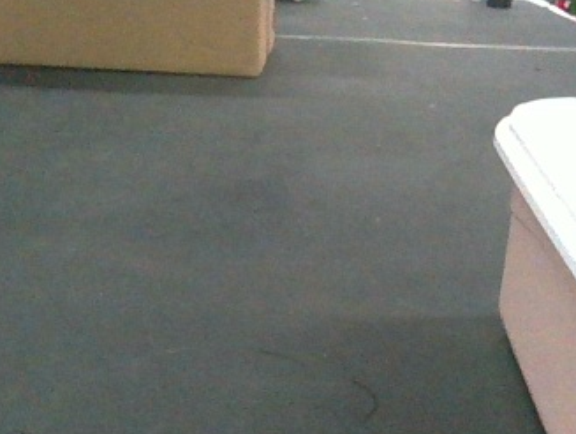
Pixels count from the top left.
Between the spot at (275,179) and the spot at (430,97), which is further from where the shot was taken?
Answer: The spot at (430,97).
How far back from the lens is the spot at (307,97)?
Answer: 1082 millimeters.
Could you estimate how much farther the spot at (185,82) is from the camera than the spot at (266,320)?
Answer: 621 millimeters.
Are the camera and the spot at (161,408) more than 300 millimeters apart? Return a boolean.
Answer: True
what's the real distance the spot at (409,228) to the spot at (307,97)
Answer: 450 millimeters.
